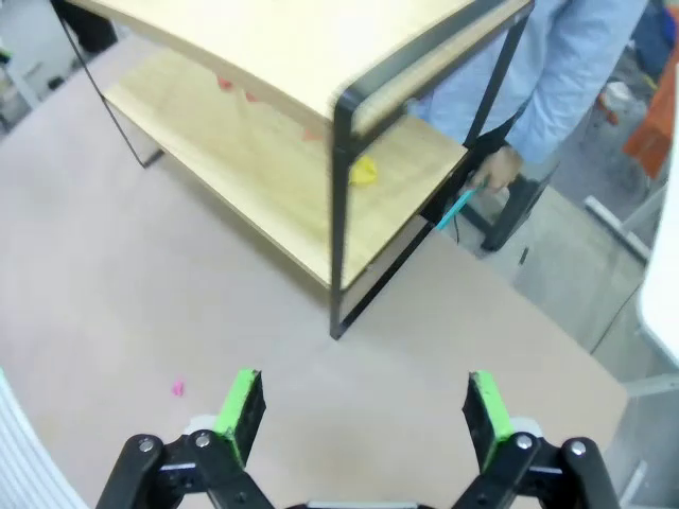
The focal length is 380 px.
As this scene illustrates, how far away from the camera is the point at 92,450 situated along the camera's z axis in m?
0.38

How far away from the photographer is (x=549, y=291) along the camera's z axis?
1381mm

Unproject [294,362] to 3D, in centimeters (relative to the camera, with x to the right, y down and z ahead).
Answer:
(-5.1, 11.5, 43.5)

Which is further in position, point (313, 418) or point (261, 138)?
point (313, 418)

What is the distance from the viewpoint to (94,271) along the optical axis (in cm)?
46.9

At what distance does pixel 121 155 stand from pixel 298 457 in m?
0.53

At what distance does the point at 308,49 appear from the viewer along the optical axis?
0.15 m

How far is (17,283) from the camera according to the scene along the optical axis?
457 millimetres

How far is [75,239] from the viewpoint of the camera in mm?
487

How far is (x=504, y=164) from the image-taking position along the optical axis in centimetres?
60.6

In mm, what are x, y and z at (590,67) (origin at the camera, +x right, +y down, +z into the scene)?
(327, -254, 373)

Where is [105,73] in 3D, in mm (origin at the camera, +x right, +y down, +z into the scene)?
(-488, -397, 627)

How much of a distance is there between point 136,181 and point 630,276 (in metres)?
1.91

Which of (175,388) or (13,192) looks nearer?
(175,388)

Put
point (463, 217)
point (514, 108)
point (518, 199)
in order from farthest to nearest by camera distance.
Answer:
point (463, 217)
point (518, 199)
point (514, 108)

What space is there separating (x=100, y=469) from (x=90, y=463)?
1.6 cm

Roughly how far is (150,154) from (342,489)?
0.55 metres

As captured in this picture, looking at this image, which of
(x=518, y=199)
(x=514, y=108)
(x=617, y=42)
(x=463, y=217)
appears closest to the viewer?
(x=617, y=42)

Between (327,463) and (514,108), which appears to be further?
(514,108)

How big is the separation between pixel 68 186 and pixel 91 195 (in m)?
0.07

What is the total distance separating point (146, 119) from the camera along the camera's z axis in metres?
0.36

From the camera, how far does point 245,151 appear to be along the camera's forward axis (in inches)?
13.72

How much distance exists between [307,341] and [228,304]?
0.355 feet
